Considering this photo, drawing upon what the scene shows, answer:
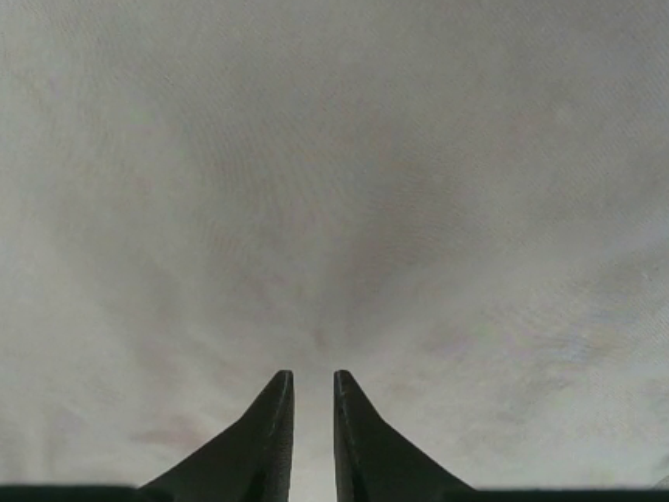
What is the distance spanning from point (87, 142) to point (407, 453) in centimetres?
10.4

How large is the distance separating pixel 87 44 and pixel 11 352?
0.115m

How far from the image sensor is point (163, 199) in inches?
5.93

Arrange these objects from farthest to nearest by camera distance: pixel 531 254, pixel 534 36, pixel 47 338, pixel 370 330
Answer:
pixel 47 338
pixel 370 330
pixel 531 254
pixel 534 36

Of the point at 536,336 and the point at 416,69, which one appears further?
the point at 536,336

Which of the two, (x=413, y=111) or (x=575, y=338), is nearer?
(x=413, y=111)

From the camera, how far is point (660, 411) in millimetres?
163

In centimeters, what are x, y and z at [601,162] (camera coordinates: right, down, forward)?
(5.4, -1.8, 12.7)

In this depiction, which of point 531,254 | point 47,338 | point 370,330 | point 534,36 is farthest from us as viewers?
point 47,338

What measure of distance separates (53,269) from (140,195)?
0.042 meters

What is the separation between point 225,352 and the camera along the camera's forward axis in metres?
0.179

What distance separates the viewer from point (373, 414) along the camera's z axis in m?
0.111

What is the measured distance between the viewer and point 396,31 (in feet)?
0.392

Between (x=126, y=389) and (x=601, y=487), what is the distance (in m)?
0.155

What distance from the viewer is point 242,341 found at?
0.574ft

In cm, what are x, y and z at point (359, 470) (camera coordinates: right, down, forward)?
(0.4, 3.1, 8.4)

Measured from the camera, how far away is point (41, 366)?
19.7 centimetres

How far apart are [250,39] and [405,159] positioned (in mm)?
40

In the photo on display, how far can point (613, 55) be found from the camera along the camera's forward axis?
11.5 centimetres

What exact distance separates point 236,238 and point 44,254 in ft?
0.191

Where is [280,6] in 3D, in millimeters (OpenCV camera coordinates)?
(-10, -46, 120)

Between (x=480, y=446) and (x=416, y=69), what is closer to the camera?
(x=416, y=69)

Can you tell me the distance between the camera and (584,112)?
12.2 centimetres
